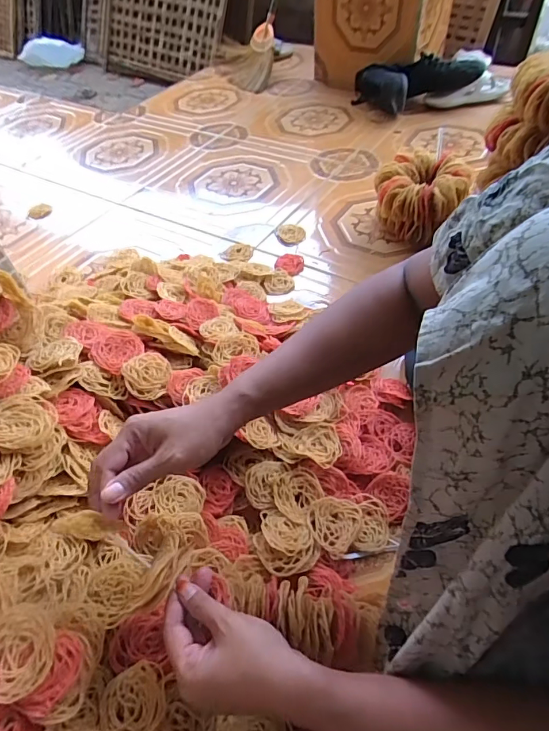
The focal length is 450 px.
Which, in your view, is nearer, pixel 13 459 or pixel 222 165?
pixel 13 459

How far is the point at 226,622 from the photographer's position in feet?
1.118

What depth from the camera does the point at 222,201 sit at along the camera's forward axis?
106.4 cm

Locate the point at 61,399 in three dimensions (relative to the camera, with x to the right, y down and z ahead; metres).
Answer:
(-0.238, 0.038, 0.505)

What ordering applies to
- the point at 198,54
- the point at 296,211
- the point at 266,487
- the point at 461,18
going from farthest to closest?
1. the point at 198,54
2. the point at 461,18
3. the point at 296,211
4. the point at 266,487

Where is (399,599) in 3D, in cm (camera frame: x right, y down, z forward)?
(10.4, 19.4, 37.5)

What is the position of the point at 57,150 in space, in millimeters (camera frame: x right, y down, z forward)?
(-643, -638, 1337)

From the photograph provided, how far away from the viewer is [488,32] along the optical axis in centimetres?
153.7

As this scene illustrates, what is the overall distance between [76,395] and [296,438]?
267 millimetres

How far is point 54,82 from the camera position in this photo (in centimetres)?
196.9

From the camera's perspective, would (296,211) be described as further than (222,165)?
No

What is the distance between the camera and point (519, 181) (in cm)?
28.1

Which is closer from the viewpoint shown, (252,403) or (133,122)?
(252,403)

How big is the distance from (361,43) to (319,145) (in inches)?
16.31

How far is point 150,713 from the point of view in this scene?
36.8 cm

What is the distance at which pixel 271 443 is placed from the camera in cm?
56.4

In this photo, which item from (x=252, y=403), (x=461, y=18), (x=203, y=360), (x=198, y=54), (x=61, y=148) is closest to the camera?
(x=252, y=403)

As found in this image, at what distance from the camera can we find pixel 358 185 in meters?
1.058

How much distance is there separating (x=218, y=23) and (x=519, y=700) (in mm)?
2090

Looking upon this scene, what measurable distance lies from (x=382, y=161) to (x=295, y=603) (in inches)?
41.77

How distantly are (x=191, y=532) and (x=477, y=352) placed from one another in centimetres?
38.7

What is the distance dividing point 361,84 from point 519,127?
815 millimetres

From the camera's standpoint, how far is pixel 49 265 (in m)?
0.966
